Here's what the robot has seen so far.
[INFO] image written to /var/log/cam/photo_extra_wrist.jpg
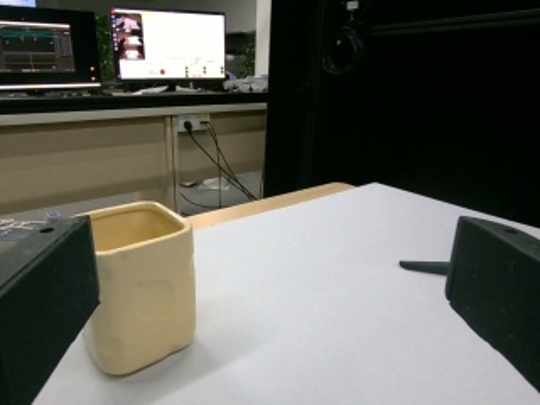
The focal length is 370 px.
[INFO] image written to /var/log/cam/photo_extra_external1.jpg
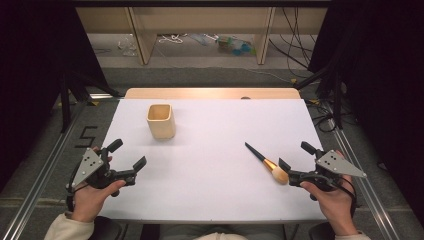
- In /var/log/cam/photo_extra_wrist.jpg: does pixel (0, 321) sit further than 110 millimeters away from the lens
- no
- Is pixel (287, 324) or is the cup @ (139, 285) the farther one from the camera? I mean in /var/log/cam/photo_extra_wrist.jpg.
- pixel (287, 324)
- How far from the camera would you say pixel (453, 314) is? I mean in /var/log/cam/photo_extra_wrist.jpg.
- around 363 millimeters
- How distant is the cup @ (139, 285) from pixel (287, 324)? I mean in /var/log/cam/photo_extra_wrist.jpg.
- around 151 millimeters
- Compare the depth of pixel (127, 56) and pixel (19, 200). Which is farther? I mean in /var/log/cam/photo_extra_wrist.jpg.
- pixel (127, 56)
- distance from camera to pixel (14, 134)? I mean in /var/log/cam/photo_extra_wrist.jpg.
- around 1291 millimeters
